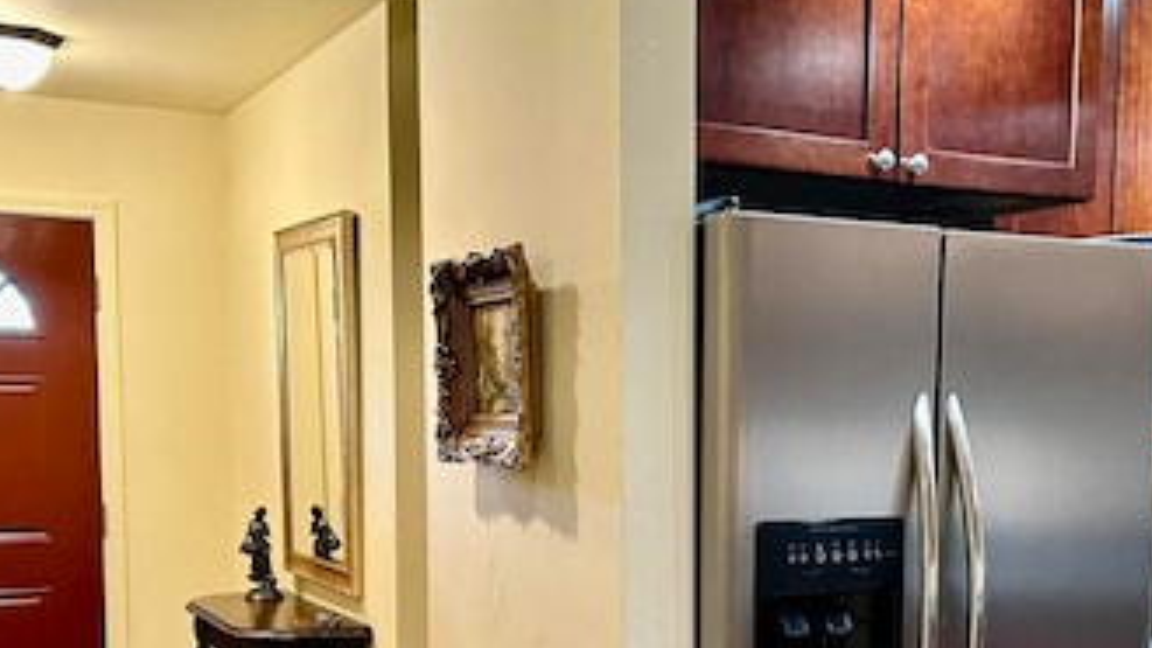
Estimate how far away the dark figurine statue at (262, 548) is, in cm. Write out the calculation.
Opposite edges: (255, 506), (273, 603)
Real size: about 30.9 cm
Size in pixels = sqrt((273 - 255)^2 + (603 - 506)^2) = 99 px
Focal length: about 1520 px
Depth = focal length * real size / size in pixels = 1520 * 30.9 / 99 = 474.4 cm
